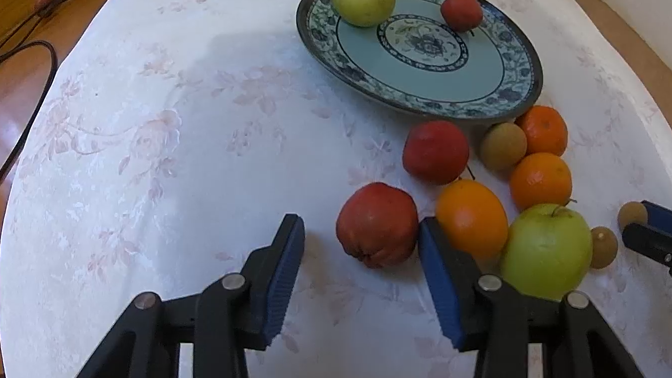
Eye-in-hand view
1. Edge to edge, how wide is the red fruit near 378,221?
roughly 30 mm
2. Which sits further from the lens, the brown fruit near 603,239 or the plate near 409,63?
the plate
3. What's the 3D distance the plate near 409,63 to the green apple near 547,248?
roughly 137 mm
